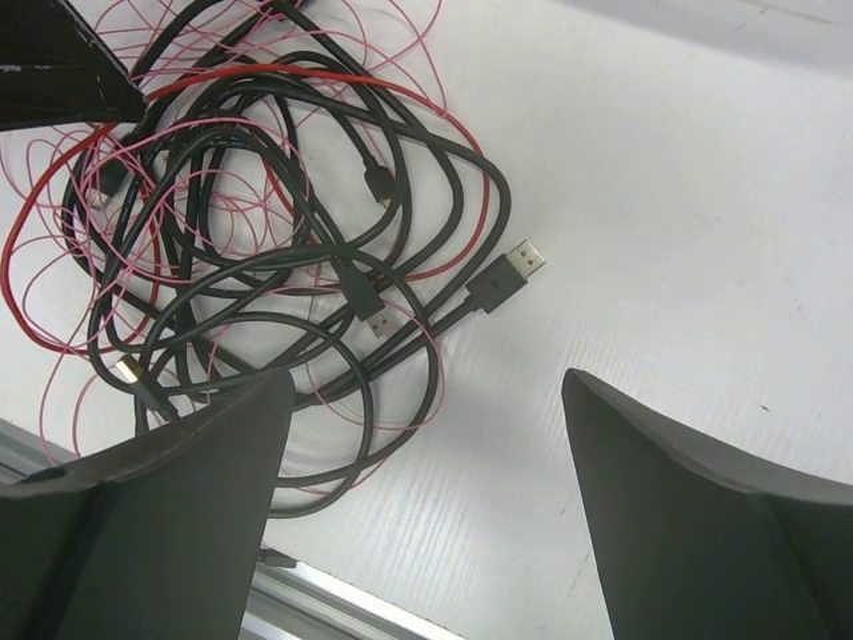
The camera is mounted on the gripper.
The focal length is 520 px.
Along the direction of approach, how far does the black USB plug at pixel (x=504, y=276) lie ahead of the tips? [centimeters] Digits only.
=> 10.7
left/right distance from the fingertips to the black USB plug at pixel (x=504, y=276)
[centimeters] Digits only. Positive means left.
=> -4.0
